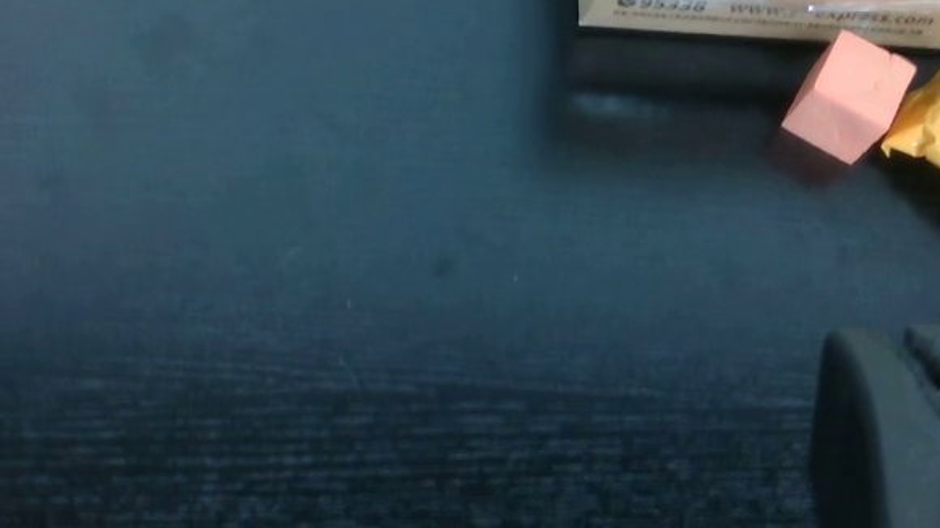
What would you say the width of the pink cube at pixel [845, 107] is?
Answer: About 4 cm.
